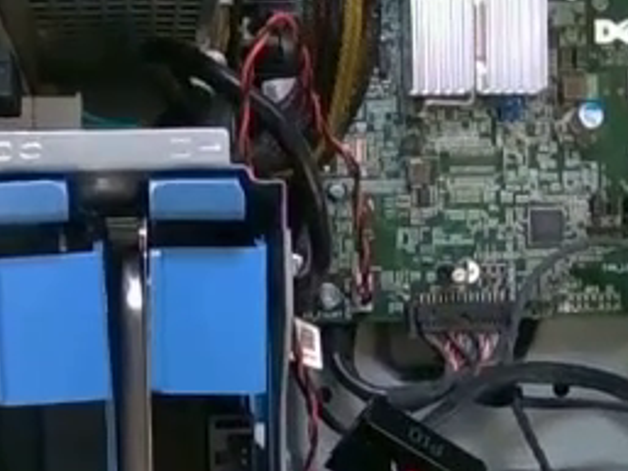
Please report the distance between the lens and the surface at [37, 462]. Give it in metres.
0.297
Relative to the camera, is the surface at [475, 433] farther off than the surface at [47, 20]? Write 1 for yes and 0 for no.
1
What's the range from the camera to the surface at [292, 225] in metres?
0.267
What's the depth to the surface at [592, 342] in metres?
0.336
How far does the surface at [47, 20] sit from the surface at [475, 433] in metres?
0.187
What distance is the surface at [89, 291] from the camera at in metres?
0.166
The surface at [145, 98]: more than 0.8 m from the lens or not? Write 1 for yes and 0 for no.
0
